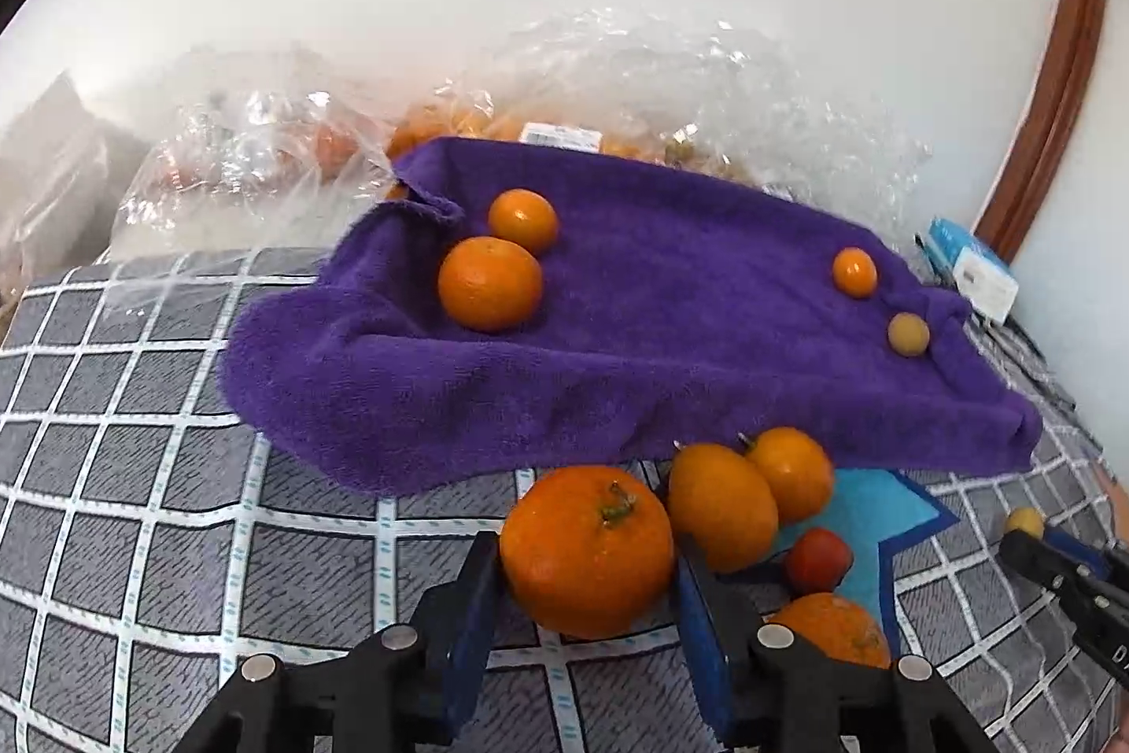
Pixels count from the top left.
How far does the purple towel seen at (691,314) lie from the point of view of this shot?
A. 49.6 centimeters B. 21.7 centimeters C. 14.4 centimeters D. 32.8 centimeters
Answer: B
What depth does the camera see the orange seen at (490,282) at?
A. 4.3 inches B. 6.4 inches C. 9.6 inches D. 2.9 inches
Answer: B
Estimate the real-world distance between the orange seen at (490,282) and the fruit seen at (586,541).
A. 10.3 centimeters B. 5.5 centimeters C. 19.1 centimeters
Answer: A
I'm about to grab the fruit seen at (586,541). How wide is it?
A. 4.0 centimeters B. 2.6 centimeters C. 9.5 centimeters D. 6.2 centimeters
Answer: A
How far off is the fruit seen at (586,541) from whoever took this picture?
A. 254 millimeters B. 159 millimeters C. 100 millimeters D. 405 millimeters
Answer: C
